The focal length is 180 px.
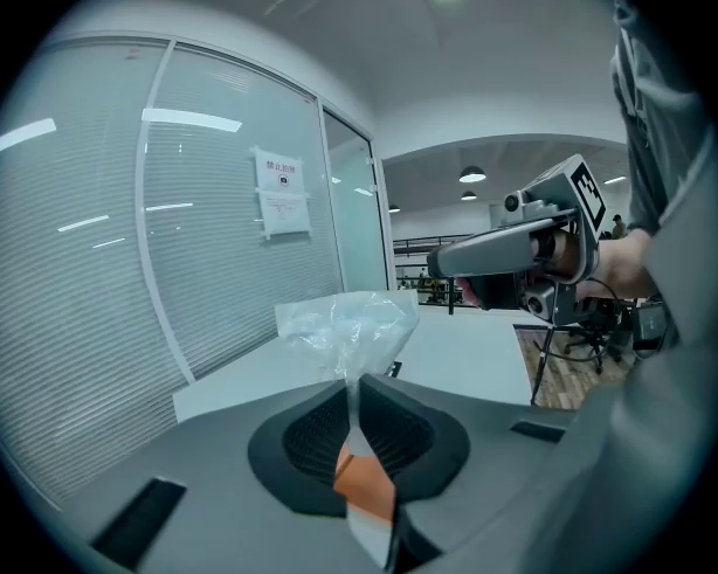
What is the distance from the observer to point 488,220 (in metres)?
4.75

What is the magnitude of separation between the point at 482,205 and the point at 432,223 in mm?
1733

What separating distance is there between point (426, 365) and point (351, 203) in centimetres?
144.3

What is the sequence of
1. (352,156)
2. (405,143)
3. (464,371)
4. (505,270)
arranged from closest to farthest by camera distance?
(505,270)
(464,371)
(352,156)
(405,143)

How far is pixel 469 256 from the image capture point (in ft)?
0.40

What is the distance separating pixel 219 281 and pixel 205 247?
0.499ft

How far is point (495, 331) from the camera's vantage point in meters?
0.60

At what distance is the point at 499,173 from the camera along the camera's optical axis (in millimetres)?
3813

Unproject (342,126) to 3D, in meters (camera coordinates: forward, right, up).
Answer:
(1.346, -0.155, 1.545)

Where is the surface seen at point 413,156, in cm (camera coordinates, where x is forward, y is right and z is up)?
(180.7, 66.6, 158.8)

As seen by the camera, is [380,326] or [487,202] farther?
[487,202]

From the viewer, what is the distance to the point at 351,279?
1.52m

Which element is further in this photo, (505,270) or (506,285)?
(506,285)

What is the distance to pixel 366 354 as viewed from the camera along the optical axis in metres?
0.11

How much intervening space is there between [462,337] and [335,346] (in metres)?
0.67

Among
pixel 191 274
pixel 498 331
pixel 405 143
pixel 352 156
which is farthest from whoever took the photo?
pixel 405 143

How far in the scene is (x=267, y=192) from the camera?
0.77 metres

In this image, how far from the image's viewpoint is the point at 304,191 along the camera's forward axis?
38.38 inches

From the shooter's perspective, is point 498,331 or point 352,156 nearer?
point 498,331

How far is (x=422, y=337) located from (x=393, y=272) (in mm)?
1618

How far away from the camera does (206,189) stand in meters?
0.54

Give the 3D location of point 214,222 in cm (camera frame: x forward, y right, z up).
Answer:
(59.0, -60.3, 27.0)

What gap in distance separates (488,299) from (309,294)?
3.314 ft
